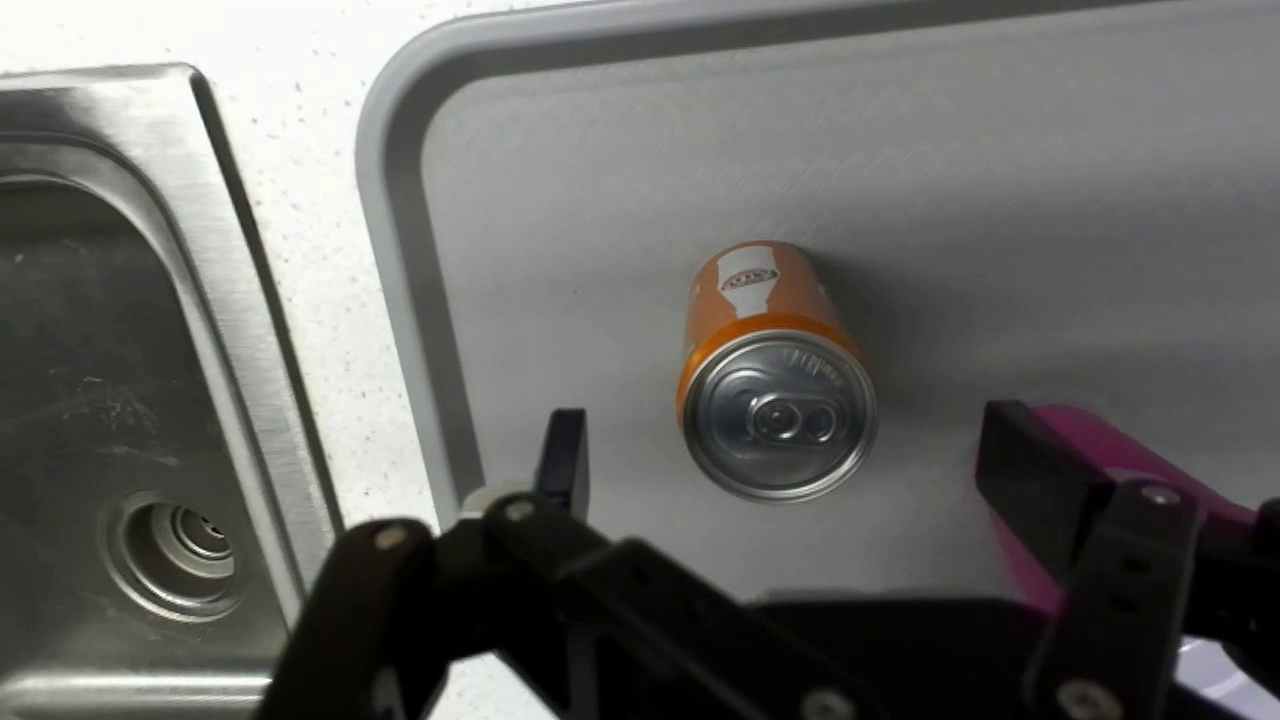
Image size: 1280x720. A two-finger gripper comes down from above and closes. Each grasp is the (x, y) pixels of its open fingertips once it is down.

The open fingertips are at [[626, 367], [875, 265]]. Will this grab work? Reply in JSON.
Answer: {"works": true}

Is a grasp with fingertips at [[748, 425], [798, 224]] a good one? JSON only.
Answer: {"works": false, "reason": "finger_hits_object"}

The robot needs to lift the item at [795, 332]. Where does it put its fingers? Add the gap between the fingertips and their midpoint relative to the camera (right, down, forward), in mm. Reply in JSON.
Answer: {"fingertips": [[650, 394], [894, 354]], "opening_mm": 77, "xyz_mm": [38, 7, 230]}

